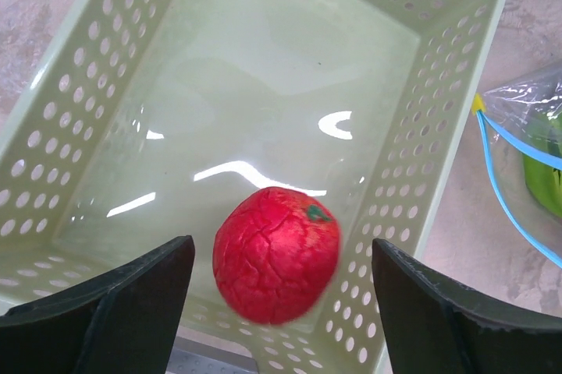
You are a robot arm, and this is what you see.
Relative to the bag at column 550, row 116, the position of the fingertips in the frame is lower.
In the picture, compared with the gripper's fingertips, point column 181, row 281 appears lower.
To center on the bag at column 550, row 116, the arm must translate right.
